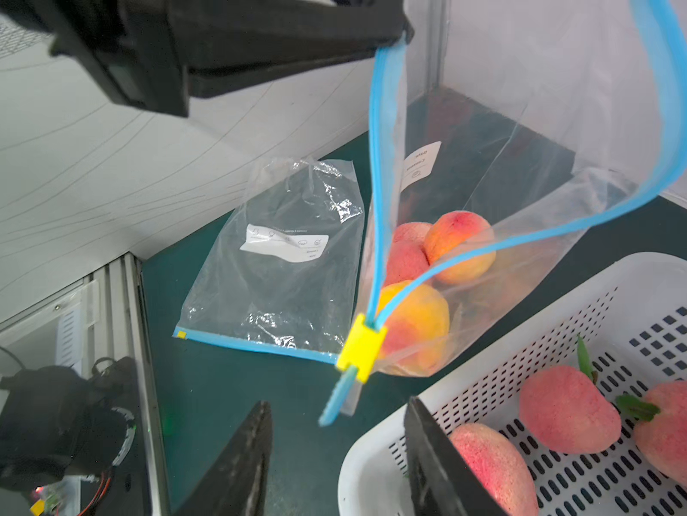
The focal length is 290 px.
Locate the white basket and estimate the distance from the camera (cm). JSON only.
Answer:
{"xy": [522, 351], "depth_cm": 25.4}

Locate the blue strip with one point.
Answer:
(388,134)

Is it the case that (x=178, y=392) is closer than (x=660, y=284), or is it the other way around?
(x=660, y=284)

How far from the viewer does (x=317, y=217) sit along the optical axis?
502 mm

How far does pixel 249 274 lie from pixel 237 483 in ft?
1.364

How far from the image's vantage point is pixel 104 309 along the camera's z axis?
0.469 meters

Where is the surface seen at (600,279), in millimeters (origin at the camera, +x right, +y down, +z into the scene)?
(225, 18, 263)

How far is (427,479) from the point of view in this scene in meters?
0.069

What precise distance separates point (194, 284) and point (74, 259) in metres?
0.229

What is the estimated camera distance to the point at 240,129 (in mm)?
495

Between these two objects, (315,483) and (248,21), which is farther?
(315,483)

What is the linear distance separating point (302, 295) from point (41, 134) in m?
0.410

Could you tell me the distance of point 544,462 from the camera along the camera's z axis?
0.932ft

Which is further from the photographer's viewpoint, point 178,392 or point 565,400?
point 178,392

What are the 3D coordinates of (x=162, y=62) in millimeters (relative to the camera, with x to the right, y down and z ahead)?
(-51, -51, 78)

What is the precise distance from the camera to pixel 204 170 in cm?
50.6

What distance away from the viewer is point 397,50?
101 mm

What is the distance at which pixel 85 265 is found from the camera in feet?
1.658

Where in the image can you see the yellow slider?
(360, 347)

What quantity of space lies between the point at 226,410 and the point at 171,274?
253mm
